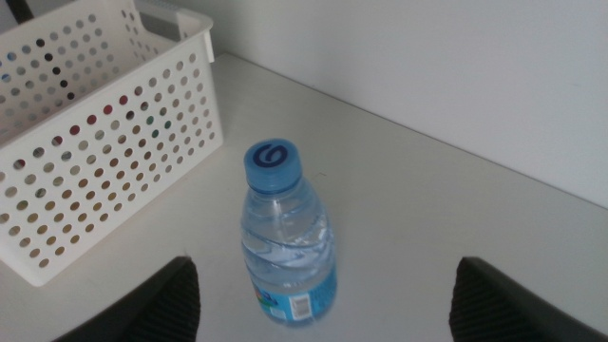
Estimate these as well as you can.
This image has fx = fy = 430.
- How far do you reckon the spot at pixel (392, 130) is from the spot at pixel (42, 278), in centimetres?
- 38.6 centimetres
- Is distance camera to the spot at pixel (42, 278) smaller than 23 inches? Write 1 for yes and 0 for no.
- 1
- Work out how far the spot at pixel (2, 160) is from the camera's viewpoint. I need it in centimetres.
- 30.4 centimetres
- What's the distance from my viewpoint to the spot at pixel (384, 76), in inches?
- 18.7 inches
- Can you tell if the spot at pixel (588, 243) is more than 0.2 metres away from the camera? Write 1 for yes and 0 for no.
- 1
